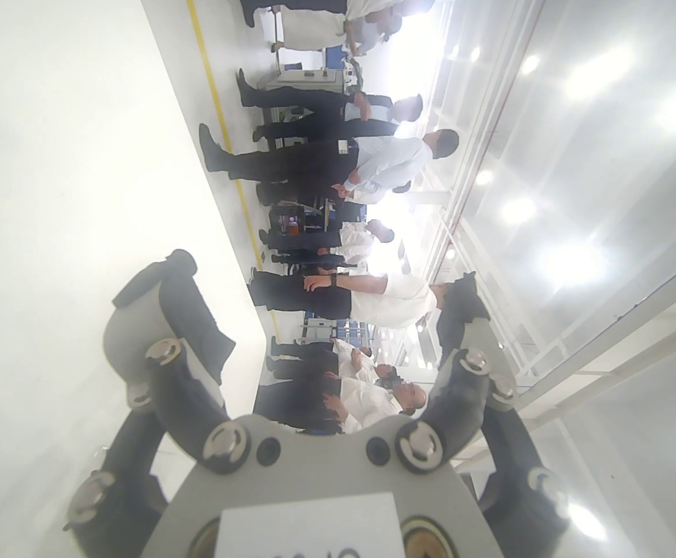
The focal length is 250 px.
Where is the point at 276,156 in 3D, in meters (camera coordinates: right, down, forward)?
(-0.440, -0.863, 1.743)

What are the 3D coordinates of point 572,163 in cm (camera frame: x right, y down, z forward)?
(273.0, -136.3, 302.5)

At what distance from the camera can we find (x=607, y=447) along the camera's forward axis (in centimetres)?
321.1

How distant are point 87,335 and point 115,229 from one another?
0.412 feet

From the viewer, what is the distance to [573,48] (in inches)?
112.68

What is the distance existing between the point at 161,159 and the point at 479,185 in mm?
5244

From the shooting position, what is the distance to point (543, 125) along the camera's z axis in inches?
130.55

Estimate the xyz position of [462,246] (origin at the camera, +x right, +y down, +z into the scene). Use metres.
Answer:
(2.401, -0.648, 5.016)

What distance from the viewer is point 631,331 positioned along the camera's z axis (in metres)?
2.650

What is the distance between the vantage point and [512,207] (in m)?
3.939

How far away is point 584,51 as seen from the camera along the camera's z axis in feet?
9.016

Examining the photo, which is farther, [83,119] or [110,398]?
[110,398]

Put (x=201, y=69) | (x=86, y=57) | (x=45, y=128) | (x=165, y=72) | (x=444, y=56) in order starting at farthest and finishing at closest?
1. (x=444, y=56)
2. (x=201, y=69)
3. (x=165, y=72)
4. (x=86, y=57)
5. (x=45, y=128)

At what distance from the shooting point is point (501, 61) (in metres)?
3.694

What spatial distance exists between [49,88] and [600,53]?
4.354 metres

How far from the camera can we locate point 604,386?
3.125m

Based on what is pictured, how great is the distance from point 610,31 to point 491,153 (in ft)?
5.796

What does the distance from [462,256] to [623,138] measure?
2.647 metres

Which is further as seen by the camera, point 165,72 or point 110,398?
point 165,72

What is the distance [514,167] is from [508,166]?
106 mm

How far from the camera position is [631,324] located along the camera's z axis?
264.0 cm

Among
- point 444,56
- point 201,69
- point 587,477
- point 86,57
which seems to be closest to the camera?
point 86,57

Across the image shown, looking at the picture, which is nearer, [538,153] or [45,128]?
[45,128]
